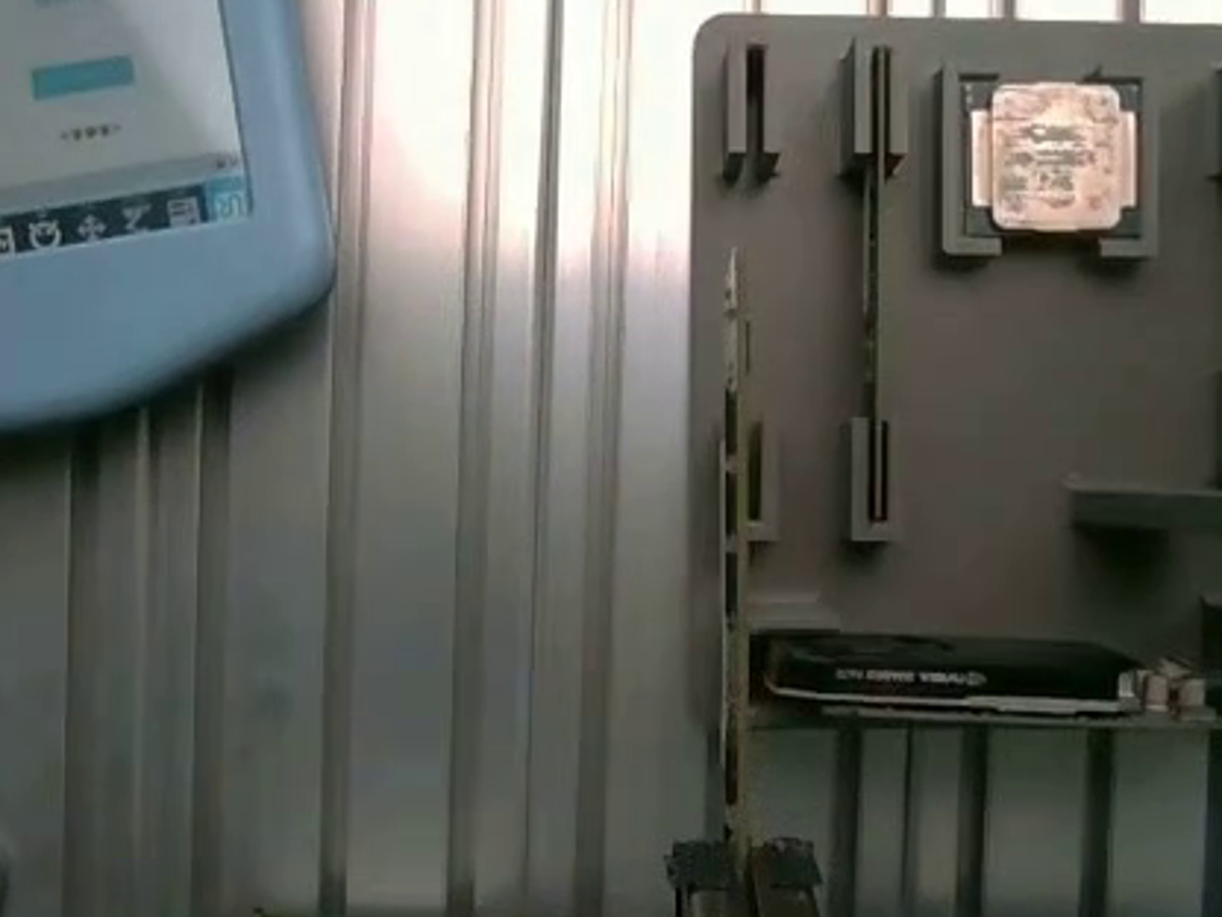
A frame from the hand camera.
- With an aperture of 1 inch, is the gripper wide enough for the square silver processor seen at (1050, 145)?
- no
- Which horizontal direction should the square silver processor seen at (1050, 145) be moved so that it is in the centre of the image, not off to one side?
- left
